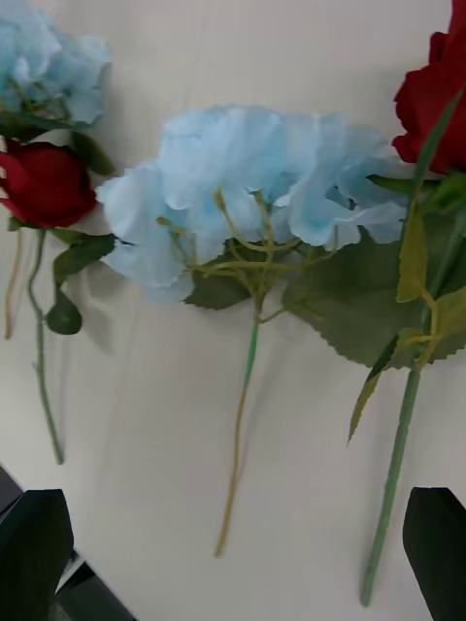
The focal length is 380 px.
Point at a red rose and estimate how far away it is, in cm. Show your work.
Pixel: (39, 184)
Endpoints: (48, 143), (48, 227)
Size in the image = 227 - 143 = 84 px
True size ~ 6.1 cm
Depth = focal length * true size / size in the image = 380 * 6.1 / 84 = 27.6 cm
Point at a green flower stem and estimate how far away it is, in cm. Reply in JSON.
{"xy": [252, 345], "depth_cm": 23.1}
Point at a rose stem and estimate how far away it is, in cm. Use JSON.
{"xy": [53, 439], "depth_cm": 39.8}
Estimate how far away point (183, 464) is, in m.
0.303
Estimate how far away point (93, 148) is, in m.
0.305
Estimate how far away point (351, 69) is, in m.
0.200
